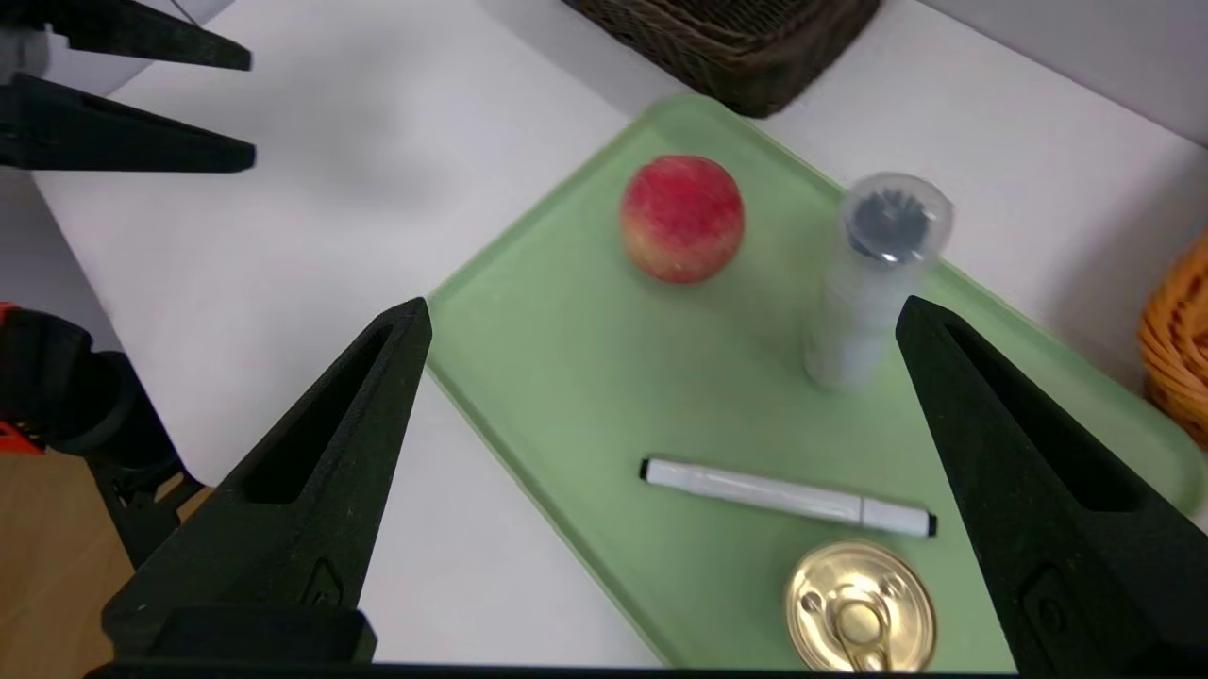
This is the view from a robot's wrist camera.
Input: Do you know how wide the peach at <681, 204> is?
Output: Around 2.7 inches across.
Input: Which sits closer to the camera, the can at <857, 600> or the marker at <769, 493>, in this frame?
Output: The can is in front.
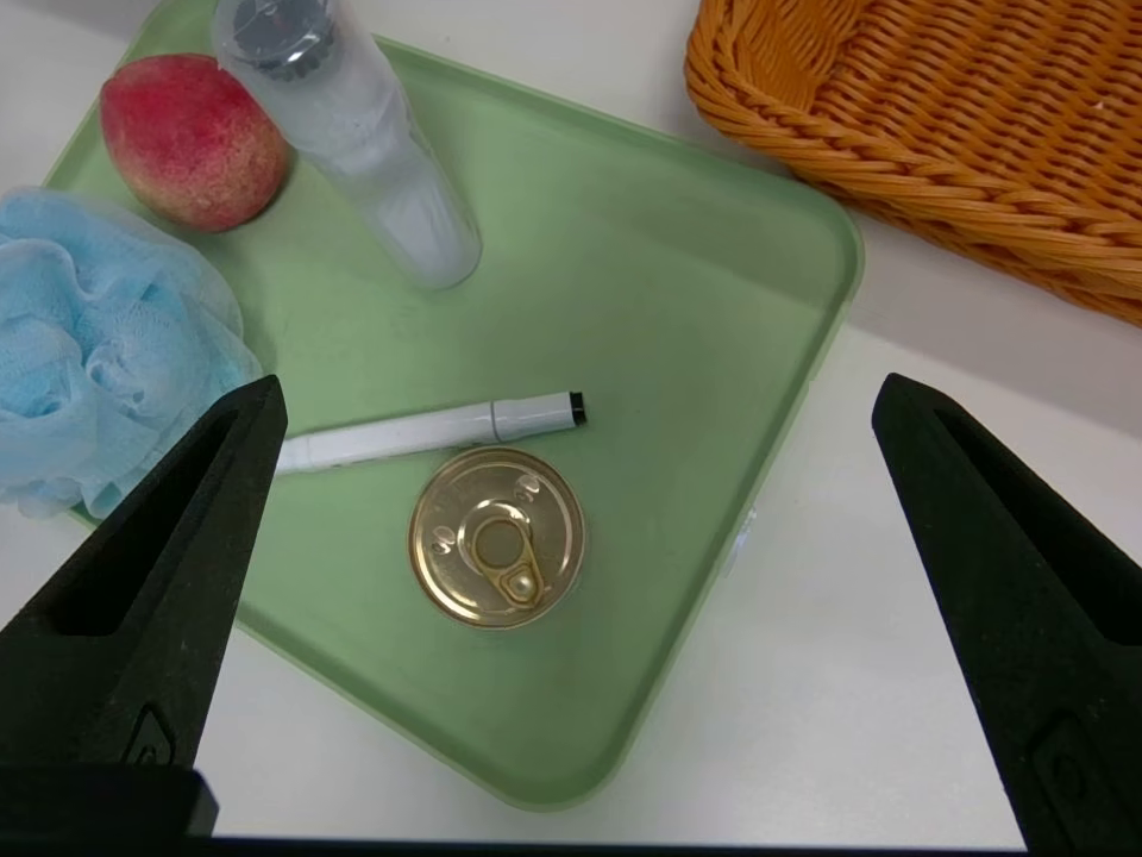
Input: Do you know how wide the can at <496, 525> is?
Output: Around 2.6 inches across.
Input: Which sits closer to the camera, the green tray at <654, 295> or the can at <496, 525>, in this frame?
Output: The can is in front.
